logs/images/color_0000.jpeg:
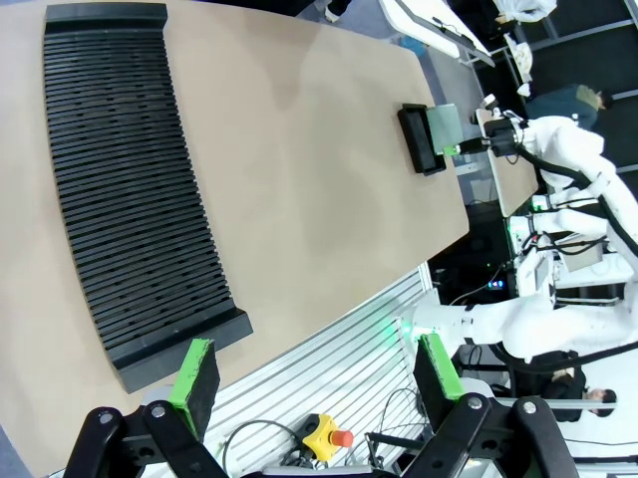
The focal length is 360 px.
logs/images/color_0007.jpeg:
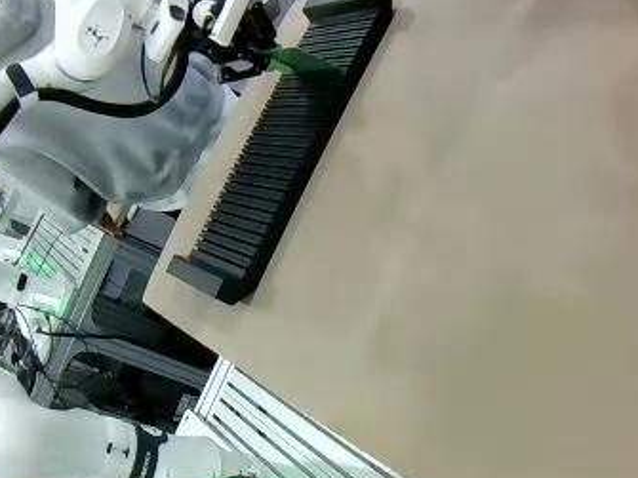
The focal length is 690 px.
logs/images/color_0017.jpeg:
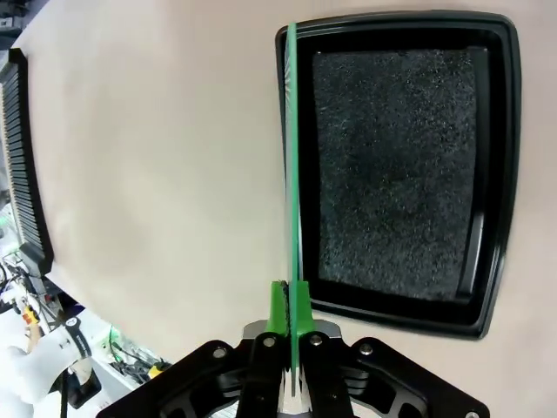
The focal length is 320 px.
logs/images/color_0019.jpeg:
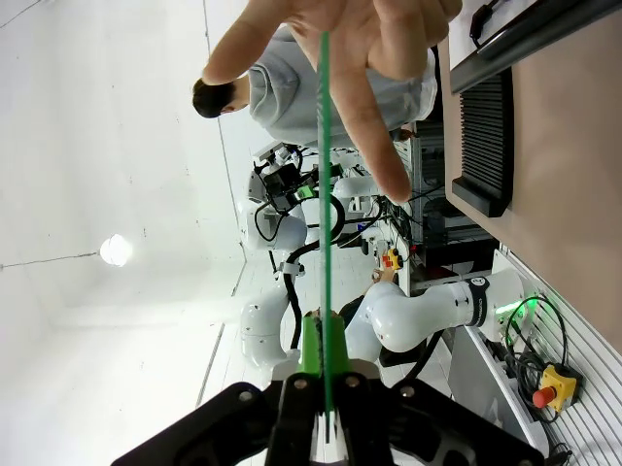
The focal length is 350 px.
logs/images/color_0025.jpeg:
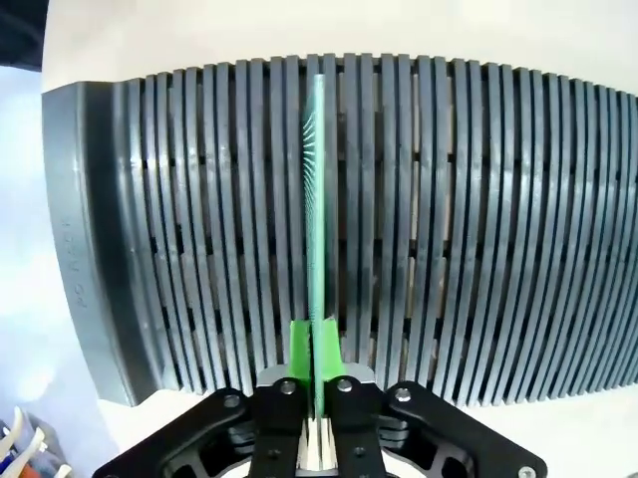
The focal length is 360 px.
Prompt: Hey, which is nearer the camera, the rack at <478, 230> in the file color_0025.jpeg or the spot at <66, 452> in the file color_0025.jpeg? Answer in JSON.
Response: {"answer": "rack at <478, 230> in the file color_0025.jpeg"}

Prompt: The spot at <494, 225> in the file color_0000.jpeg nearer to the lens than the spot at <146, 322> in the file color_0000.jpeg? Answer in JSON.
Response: {"answer": false}

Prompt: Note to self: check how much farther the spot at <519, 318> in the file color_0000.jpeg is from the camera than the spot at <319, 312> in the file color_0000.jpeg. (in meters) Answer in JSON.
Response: {"answer_m": 0.18}

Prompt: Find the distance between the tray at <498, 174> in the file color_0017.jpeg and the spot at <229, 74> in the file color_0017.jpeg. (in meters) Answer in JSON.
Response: {"answer_m": 0.20}

